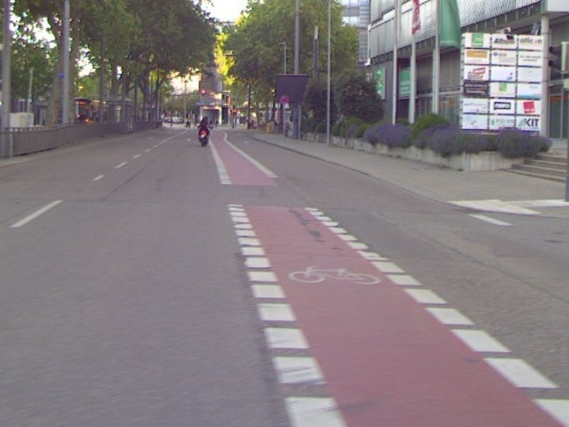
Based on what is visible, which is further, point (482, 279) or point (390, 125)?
point (390, 125)

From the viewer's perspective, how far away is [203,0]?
221 ft

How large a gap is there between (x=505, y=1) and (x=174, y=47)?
35730mm

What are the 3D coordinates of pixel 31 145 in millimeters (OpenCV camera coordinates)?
(-9202, -2351, 27055)

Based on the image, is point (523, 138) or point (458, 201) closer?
point (458, 201)

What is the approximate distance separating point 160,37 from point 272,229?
58.4 metres

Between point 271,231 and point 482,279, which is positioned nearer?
point 482,279

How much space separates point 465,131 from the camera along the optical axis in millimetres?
23642

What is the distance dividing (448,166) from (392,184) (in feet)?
16.8

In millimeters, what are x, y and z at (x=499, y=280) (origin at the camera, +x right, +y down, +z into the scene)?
(2104, 622, 7740)

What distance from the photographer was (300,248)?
8942mm

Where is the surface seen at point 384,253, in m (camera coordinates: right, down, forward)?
(1.16, 0.44, 9.02)

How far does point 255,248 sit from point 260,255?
475mm

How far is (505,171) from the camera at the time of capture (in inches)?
837

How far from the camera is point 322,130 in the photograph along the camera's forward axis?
174 feet

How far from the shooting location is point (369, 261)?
8.35 m

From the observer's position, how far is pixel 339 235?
10.1 meters

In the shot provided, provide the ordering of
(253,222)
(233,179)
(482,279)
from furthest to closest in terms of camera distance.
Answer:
(233,179) → (253,222) → (482,279)

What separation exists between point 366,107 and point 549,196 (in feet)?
93.7

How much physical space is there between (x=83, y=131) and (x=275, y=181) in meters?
25.0

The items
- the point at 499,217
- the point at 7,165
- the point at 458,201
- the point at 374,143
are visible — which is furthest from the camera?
the point at 374,143

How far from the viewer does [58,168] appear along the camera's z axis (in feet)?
60.6

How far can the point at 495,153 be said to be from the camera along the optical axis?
937 inches
